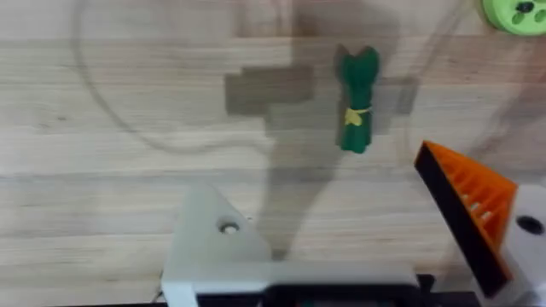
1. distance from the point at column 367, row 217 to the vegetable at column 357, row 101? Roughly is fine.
Estimated: 15 centimeters.
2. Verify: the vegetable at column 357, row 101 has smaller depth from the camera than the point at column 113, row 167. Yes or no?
yes
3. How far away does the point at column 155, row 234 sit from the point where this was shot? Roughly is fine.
The depth is 36 centimeters.
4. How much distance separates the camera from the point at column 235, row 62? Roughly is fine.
Approximately 29 centimeters.
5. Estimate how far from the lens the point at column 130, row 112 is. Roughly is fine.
31 centimeters from the camera.
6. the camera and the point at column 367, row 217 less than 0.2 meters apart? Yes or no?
no
